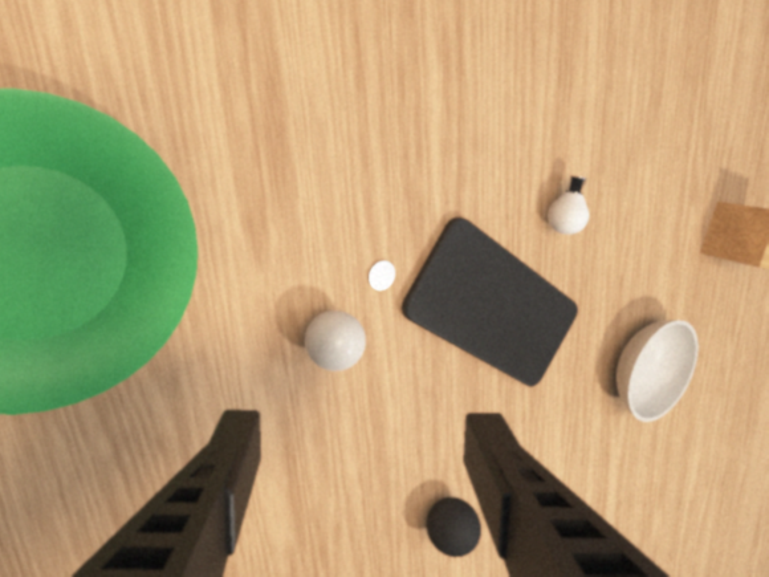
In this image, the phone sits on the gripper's right.
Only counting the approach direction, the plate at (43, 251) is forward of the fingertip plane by 94 millimeters.
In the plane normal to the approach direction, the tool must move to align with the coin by 16 millimeters right and 6 millimeters up.
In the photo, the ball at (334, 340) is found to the left of the gripper.
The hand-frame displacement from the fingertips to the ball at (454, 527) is 70 millimeters right, 176 millimeters down and 195 millimeters forward.
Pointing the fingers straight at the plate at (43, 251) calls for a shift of 140 millimeters left and 37 millimeters up.
